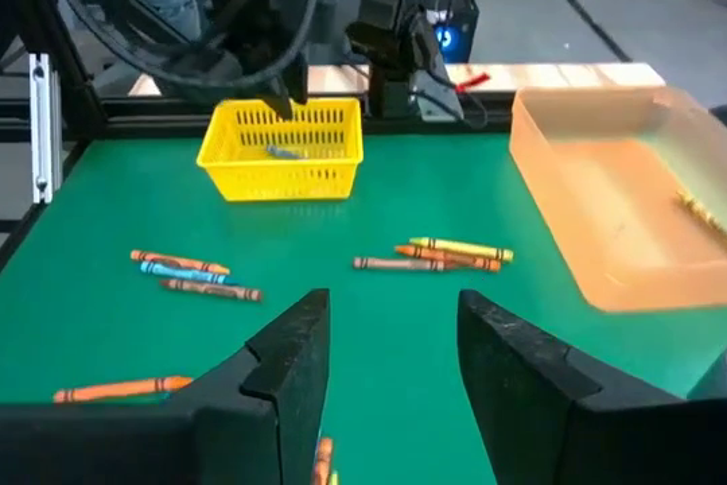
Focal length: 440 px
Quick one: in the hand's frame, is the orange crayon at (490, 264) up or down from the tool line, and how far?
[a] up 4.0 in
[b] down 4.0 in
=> [b]
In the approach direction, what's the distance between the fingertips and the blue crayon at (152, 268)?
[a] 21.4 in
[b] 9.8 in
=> [b]
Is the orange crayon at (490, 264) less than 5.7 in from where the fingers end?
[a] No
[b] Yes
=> [a]
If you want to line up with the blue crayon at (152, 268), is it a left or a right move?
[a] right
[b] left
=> [b]
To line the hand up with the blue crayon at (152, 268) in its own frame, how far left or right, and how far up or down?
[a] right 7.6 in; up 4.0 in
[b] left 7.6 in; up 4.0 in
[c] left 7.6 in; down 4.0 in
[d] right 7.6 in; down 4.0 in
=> [c]
